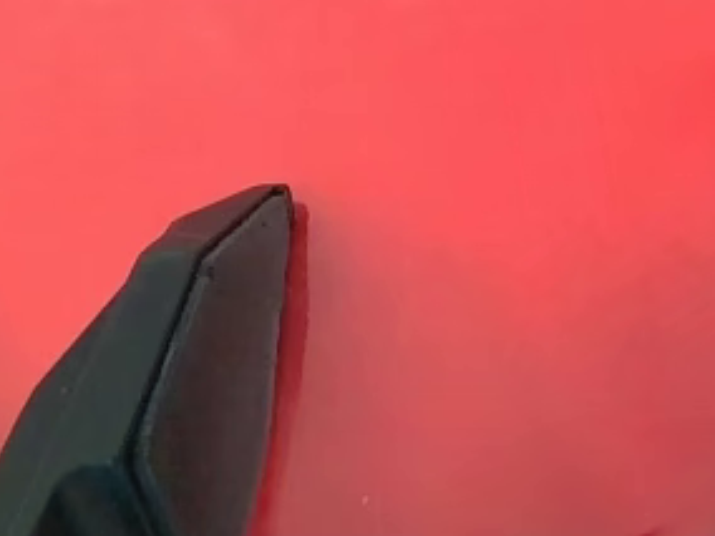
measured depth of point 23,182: 0.143 m
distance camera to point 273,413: 0.128 m
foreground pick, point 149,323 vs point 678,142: point 149,323
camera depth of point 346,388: 0.128 m
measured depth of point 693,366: 0.121 m
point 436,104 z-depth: 0.136 m
